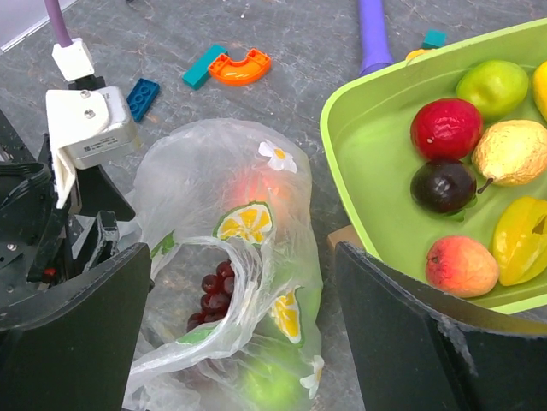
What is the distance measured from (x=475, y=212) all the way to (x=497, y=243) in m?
0.06

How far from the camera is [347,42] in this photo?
543mm

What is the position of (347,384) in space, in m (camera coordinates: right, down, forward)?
(0.077, 0.188, 0.393)

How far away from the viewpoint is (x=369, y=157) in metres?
0.48

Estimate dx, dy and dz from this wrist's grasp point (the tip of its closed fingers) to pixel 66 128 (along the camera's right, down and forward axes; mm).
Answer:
(-106, -61, 53)

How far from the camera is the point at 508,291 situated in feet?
1.28

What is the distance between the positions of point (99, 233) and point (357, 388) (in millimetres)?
314

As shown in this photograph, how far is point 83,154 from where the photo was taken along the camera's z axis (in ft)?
0.69

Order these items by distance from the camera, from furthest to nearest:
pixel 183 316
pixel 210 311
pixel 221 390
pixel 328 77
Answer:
pixel 328 77
pixel 183 316
pixel 210 311
pixel 221 390

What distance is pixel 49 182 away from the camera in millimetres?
227

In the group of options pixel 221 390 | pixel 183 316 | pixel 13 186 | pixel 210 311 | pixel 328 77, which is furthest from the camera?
pixel 328 77

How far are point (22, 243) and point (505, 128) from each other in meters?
0.47

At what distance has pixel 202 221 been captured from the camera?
35.0cm

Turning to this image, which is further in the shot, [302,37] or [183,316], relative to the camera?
[302,37]

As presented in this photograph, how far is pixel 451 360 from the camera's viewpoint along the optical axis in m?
0.07

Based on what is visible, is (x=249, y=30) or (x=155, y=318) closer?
(x=155, y=318)

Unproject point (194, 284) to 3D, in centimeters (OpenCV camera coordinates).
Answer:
(-9.4, 9.4, 43.0)

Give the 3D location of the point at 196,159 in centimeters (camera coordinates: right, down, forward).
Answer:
(-7.5, -4.4, 35.4)

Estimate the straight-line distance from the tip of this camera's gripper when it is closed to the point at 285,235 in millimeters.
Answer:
172

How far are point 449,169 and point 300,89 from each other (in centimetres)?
22.4

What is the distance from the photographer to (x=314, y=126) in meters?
0.50

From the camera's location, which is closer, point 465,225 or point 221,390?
point 221,390

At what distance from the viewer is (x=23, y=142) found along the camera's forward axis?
1.665ft

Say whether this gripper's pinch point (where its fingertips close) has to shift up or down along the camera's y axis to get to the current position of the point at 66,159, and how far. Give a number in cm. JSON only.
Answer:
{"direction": "up", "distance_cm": 4.4}

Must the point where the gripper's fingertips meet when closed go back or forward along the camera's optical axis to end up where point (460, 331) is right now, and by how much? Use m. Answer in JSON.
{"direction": "back", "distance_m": 0.083}

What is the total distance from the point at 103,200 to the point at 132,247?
22.6 centimetres

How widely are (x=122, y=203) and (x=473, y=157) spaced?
38.5 cm
